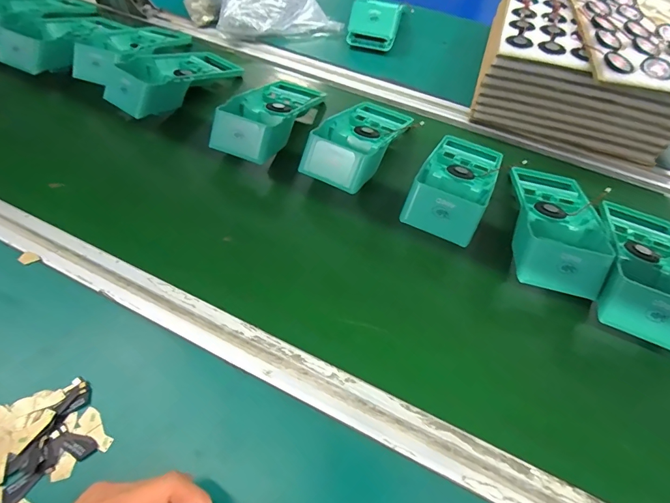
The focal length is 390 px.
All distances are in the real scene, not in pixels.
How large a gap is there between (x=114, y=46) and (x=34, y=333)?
475 millimetres

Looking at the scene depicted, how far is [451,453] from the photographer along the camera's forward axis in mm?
304

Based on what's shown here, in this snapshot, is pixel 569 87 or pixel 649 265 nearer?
pixel 649 265

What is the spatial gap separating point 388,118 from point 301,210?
0.195 metres

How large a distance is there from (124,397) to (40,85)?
1.613 feet

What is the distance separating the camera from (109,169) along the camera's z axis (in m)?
0.500

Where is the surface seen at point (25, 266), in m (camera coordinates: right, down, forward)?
(-0.303, 0.015, 0.383)

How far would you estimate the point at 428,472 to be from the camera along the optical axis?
299 millimetres

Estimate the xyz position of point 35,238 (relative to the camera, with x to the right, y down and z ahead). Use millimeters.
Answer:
(-304, -14, 398)

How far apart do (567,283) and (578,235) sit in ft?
0.260

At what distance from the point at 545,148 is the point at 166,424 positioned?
1.819 feet

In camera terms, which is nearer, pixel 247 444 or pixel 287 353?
pixel 247 444

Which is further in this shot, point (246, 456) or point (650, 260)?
point (650, 260)

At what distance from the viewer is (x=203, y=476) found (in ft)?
0.967

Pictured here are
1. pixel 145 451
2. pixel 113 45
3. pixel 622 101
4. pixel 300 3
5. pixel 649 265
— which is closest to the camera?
pixel 145 451

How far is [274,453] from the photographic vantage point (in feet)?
1.010

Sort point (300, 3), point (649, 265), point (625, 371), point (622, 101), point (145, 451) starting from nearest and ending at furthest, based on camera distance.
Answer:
point (145, 451)
point (625, 371)
point (649, 265)
point (622, 101)
point (300, 3)

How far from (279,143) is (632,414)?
44.6 cm

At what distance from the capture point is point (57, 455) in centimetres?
29.1

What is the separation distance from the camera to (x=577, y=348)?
376 mm

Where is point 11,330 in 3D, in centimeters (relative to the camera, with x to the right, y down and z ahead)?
(-29.4, 7.1, 35.6)

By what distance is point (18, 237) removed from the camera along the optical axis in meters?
0.403

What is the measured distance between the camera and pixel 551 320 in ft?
1.286
